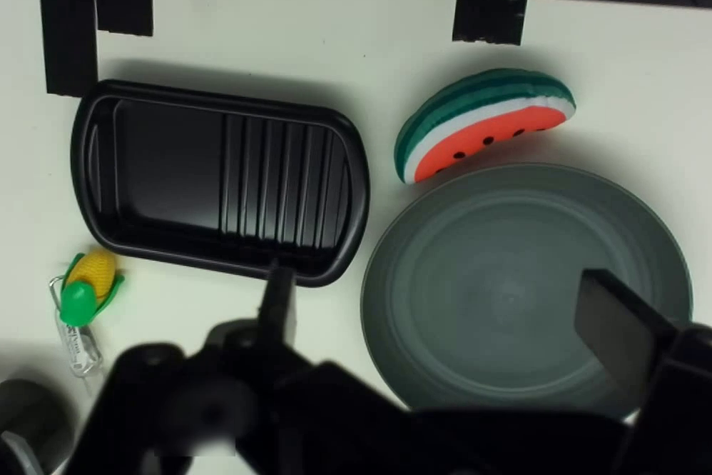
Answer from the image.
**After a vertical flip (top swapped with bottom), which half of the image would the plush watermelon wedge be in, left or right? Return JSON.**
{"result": "right"}

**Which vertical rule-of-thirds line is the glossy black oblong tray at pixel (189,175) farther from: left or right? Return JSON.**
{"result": "right"}

